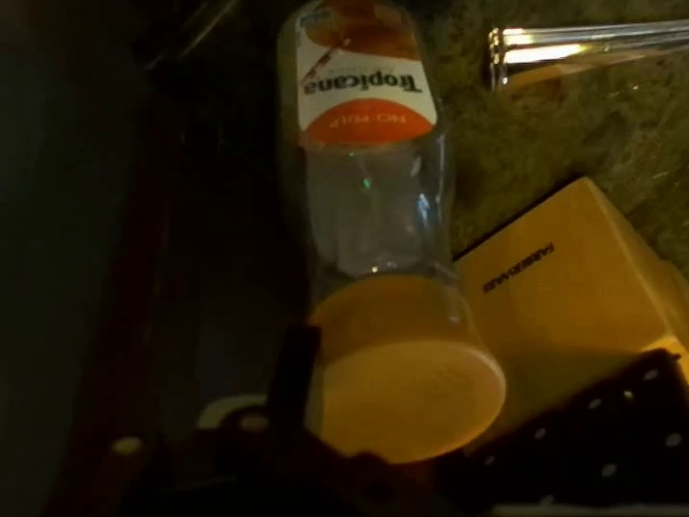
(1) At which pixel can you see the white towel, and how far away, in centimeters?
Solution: No white towel in view.
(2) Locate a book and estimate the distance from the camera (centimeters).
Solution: Not visible.
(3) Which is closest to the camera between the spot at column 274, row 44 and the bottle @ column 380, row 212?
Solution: bottle @ column 380, row 212
